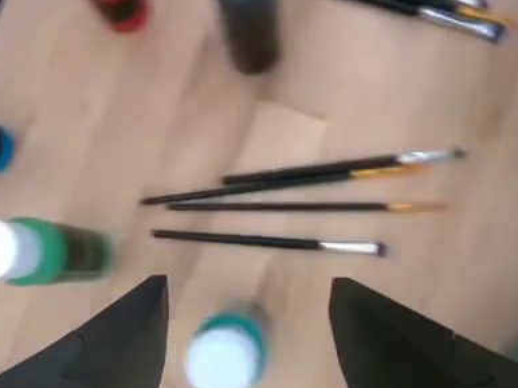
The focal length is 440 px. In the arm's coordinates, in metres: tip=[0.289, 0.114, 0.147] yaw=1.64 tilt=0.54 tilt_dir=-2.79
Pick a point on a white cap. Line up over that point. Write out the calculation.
White cap: pixel (223, 357)
Spot straight below the gripper: (275, 313)
Gap right in the image ≈ -0.017 m
Gap up in the image ≈ -0.017 m
Image right, in the arm's axes = (cos(yaw), sin(yaw)) = (cos(1.64), sin(1.64)) = (-0.069, 0.998)
Image up, in the arm's axes = (-sin(yaw), cos(yaw)) = (-0.998, -0.069)
Move = gap right × image right + gap up × image up = -0.017 × (-0.069, 0.998) + (-0.017) × (-0.998, -0.069) = (0.018, -0.016) m
New position = tip + move = (0.289, 0.114) + (0.018, -0.016) = (0.307, 0.098) m
Length of the move = √(0.018² + (-0.016)²) = 0.024 m
Lined up before the move (within 0.02 m)? 0.024 ≥ 0.02, so no
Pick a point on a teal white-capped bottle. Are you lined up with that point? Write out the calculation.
Teal white-capped bottle: pixel (26, 251)
Spot straight below the gripper: (275, 313)
Gap right in the image ≈ -0.106 m
Gap up in the image ≈ 0.026 m
Image right, in the arm's axes = (cos(yaw), sin(yaw)) = (cos(1.64), sin(1.64)) = (-0.069, 0.998)
Image up, in the arm's axes = (-sin(yaw), cos(yaw)) = (-0.998, -0.069)
Move = gap right × image right + gap up × image up = -0.106 × (-0.069, 0.998) + 0.026 × (-0.998, -0.069) = (-0.019, -0.108) m
New position = tip + move = (0.289, 0.114) + (-0.019, -0.108) = (0.270, 0.006) m
Length of the move = √((-0.019)² + (-0.108)²) = 0.110 m
Lined up (within 0.02 m)? 0.110 ≥ 0.02, so no
